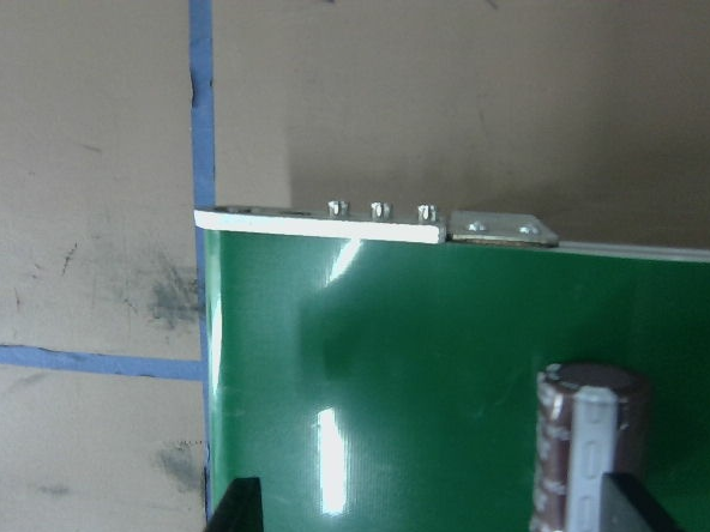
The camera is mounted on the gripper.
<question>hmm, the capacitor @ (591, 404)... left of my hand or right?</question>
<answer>Right, no doubt.</answer>
